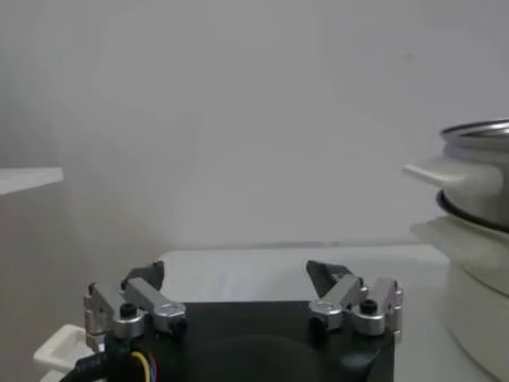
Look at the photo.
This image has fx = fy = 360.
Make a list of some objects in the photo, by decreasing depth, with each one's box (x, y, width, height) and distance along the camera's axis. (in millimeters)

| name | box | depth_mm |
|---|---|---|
| white plastic handle | [403, 156, 99, 40] | 293 |
| white plastic handle | [33, 325, 57, 48] | 282 |

